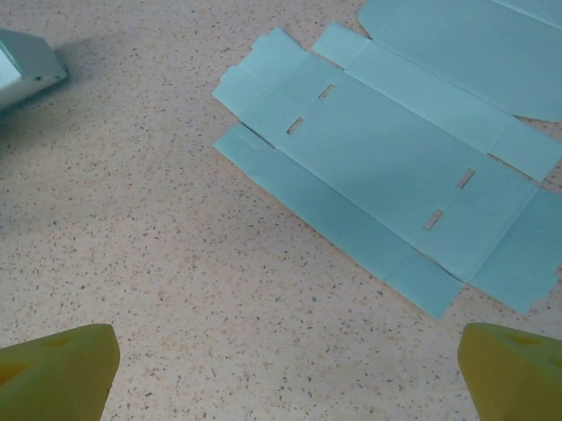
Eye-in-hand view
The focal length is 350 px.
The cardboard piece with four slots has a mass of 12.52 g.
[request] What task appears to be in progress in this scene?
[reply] Folding cardboard boxes
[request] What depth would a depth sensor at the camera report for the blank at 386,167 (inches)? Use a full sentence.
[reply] The distance between the lens and the blank at 386,167 is 11.5 inches.
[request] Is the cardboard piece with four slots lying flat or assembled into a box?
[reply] Lying flat
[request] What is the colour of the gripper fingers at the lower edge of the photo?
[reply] The gripper fingers are yellow-green.
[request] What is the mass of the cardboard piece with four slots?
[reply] 12.52 g
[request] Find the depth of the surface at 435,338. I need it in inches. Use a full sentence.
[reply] The distance from the camera to the surface at 435,338 comes out to 9.6 inches.
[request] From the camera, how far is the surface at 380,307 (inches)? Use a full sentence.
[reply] The distance from the camera to the surface at 380,307 comes out to 10.1 inches.
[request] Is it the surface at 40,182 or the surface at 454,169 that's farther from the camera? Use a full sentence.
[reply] Comparing the surface at 454,169 and the surface at 40,182, the more distant object is the surface at 40,182.
